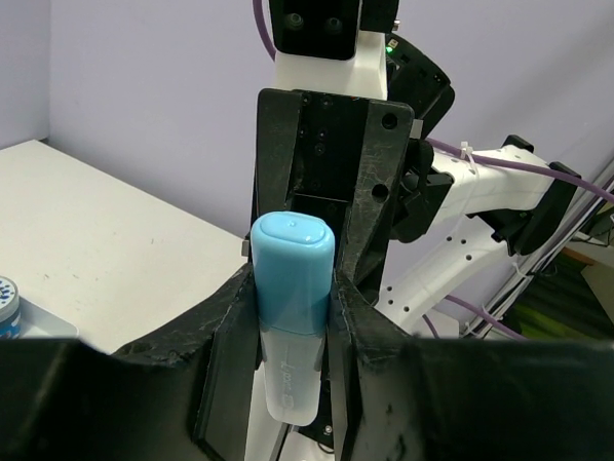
From this vantage point, how far off is point (580, 407)? Reply in plain English.
It's 0.031 m away.
From this vantage point, how far off is point (205, 317)? Reply in plain English.
It's 0.094 m away.
From this vantage point, how far off is point (270, 266)? Reply in plain English.
It's 0.114 m away.
